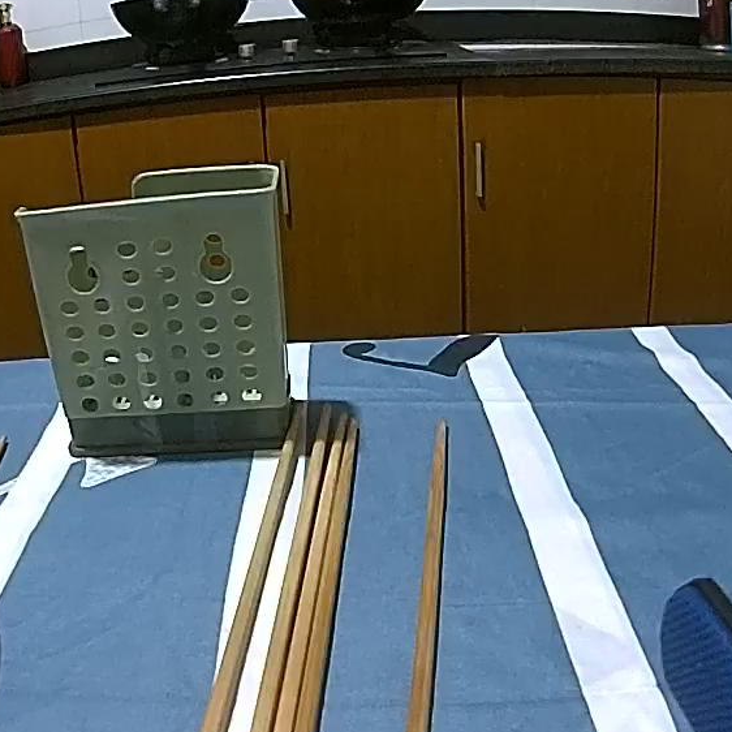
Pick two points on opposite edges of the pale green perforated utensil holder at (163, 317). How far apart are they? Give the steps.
Actual size ≈ 13.5 cm
Edge pixels: (39, 318), (285, 308)
Apparent size = √((285 - 39)² + (318 - 308)²) = 246 px
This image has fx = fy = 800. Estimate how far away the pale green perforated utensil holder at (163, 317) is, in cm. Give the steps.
Distance = focal length · actual size / apparent size = 800 · 13.5 / 246 = 43.9 cm
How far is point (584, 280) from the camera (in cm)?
166.6
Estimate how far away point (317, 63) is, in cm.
157.6
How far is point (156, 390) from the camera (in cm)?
43.4
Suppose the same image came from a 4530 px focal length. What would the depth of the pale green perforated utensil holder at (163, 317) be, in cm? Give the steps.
Distance = focal length · actual size / apparent size = 4530 · 13.5 / 246 = 248.6 cm
